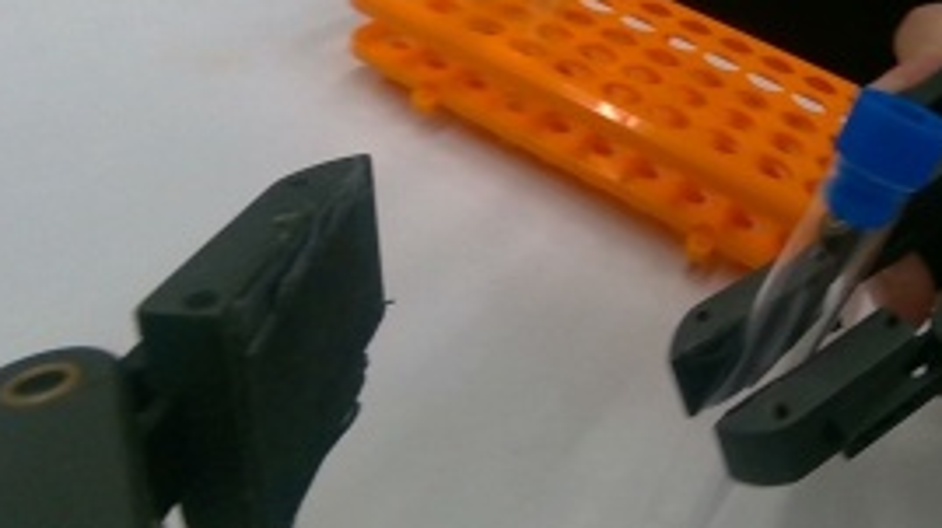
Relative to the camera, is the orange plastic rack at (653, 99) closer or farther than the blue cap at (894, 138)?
Farther.

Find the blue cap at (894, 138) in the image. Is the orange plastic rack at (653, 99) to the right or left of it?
Left.

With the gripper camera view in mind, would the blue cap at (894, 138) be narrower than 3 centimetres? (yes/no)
Yes.

